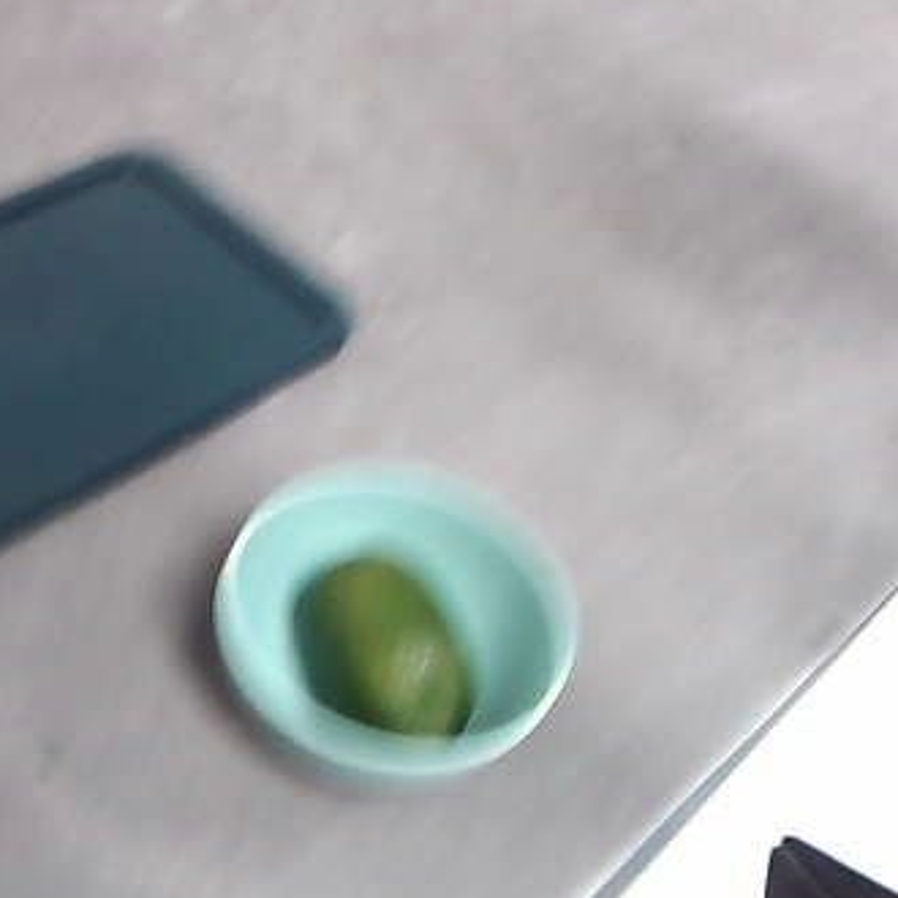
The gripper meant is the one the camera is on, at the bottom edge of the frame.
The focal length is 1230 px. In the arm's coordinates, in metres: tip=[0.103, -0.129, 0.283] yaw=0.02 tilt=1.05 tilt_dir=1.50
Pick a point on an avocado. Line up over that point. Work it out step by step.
Avocado: pixel (390, 649)
Spot straight below the gripper: below the image
Error right in the image: about 0.061 m
Error up in the image: about 0.199 m
Image right, in the arm's axes = (cos(yaw), sin(yaw)) = (cos(0.02), sin(0.02)) = (1.000, 0.020)
Image up, in the arm's axes = (-sin(yaw), cos(yaw)) = (-0.020, 1.000)
Move = error right * image right + error up * image up = 0.061 * (1.000, 0.020) + 0.199 * (-0.020, 1.000) = (0.057, 0.200) m
New position = tip + move = (0.103, -0.129) + (0.057, 0.200) = (0.160, 0.071) m
Distance to move = sqrt(0.057^2 + 0.200^2) = 0.208 m
Already lined up (within 0.02 m)? 0.208 >= 0.02, so no
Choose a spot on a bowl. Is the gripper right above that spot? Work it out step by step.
Bowl: pixel (518, 589)
Spot straight below the gripper: below the image
Error right in the image: about 0.110 m
Error up in the image: about 0.227 m
Image right, in the arm's axes = (cos(yaw), sin(yaw)) = (cos(0.02), sin(0.02)) = (1.000, 0.020)
Image up, in the arm's axes = (-sin(yaw), cos(yaw)) = (-0.020, 1.000)
Move = error right * image right + error up * image up = 0.110 * (1.000, 0.020) + 0.227 * (-0.020, 1.000) = (0.105, 0.229) m
New position = tip + move = (0.103, -0.129) + (0.105, 0.229) = (0.208, 0.100) m
Distance to move = sqrt(0.105^2 + 0.229^2) = 0.252 m
Lined up (within 0.02 m)? 0.252 >= 0.02, so no
